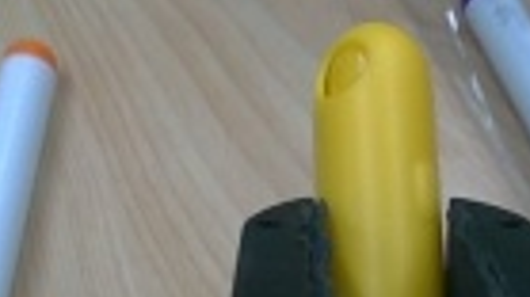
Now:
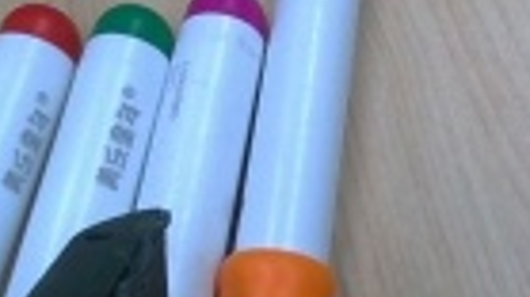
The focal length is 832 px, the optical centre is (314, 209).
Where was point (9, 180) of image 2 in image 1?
out of view
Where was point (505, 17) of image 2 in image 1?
[155, 149]
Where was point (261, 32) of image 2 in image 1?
out of view
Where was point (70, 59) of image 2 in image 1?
out of view
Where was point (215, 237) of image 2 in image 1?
out of view
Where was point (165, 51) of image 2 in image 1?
out of view
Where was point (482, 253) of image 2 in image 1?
out of view
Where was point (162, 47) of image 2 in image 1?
out of view
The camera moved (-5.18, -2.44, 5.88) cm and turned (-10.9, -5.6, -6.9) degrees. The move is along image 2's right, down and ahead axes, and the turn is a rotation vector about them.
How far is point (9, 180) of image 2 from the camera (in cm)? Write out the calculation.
Same point in image 1: out of view, so can't triangulate
Estimated depth ~ 12.8 cm
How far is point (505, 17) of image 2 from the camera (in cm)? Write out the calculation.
Same point in image 1: (155, 149)
Lens distortion: small
With the camera's turn undone = (155, 149) rotated by (10.9, 5.6, 6.9) degrees = (252, -27)
Parallax in x = 252 - 505 = -253 px
Pixels from centre = 252 - 314 = -62 px
Depth = (focal length * move right - pixels from centre * move ahead) / parallax = (832 * (-5.18) - (-62) * 5.88) / (-253) = (-4309.76 - (-364.56)) / (-253) = -3945.2 / (-253) = 15.6 cm
